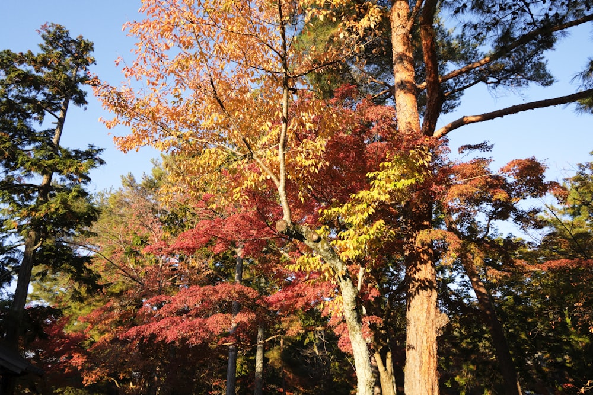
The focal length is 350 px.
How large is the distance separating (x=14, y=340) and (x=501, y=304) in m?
18.1

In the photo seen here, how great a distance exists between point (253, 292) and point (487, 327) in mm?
7925

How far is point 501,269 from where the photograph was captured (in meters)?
13.4

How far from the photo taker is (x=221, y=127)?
6.12 metres

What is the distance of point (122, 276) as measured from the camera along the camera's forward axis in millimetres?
14438

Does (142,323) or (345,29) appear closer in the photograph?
(345,29)

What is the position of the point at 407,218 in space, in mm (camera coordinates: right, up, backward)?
(2269, -436, -7227)

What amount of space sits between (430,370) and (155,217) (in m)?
11.9

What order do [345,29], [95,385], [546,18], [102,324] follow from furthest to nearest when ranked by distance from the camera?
[95,385], [102,324], [345,29], [546,18]

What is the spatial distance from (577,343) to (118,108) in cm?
1795

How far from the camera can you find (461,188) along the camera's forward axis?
670 centimetres

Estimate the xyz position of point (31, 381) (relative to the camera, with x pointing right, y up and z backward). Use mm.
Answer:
(-8460, -5874, -11312)

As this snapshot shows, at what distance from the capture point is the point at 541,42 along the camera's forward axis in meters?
7.04

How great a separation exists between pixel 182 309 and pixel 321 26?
976 centimetres

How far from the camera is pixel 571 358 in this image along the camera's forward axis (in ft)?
47.8

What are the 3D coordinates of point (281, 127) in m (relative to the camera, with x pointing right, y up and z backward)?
(-0.25, 1.15, -5.77)

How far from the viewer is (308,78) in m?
10.7

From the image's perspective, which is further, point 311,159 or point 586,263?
point 586,263

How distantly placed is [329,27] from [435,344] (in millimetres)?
8187

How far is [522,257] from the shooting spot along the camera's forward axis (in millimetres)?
15508

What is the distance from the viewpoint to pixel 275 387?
17422mm

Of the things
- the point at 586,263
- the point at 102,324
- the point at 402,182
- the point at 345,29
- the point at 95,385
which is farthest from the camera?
the point at 95,385
